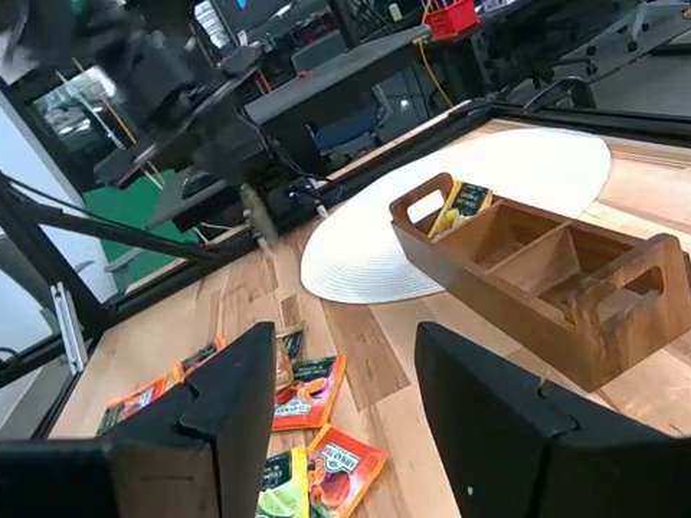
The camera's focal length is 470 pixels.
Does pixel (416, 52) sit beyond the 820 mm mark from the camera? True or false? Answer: true
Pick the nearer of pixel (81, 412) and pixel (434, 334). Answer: pixel (434, 334)
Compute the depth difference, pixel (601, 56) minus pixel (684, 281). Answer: 3418 mm
